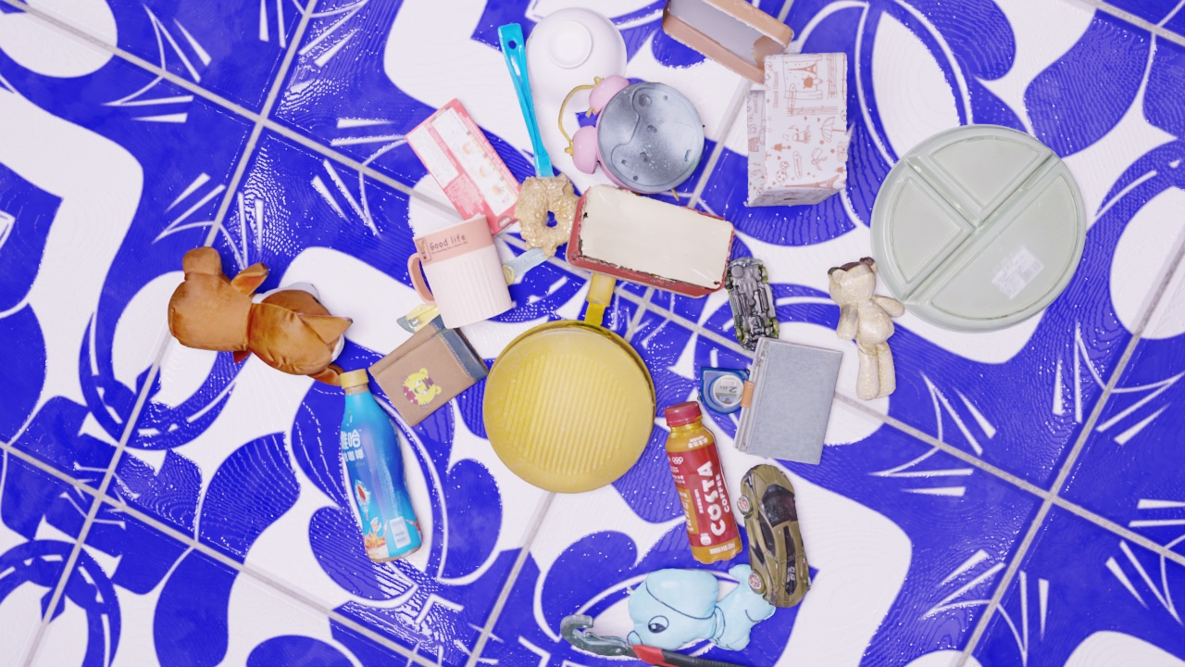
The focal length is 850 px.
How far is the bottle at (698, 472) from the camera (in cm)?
94.8
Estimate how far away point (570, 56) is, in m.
0.902
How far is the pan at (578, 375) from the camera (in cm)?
95.9
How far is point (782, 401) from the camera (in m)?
0.922
